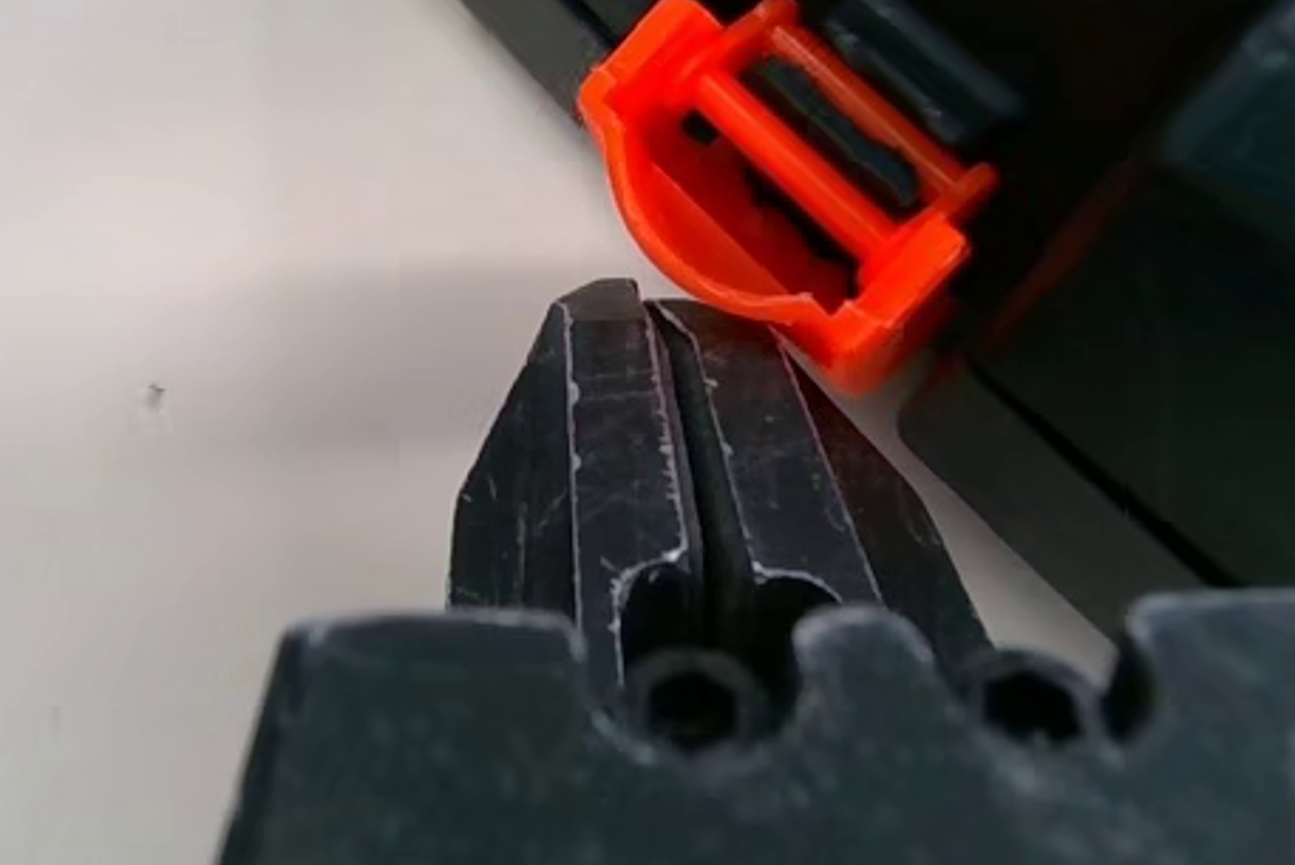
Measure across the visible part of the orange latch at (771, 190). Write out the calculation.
True size ≈ 2.1 cm
Endpoints: (687, 290), (863, 82)
Size in the image = √((863 - 687)² + (290 - 82)²) = 272 px
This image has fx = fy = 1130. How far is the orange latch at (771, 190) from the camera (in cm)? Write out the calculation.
Depth = focal length × true size / size in the image = 1130 × 2.1 / 272 = 8.7 cm
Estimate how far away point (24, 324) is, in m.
0.128
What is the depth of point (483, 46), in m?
0.148
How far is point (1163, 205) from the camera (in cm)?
7.4
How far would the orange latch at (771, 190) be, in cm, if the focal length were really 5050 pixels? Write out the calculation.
Depth = focal length × true size / size in the image = 5050 × 2.1 / 272 = 39.0 cm
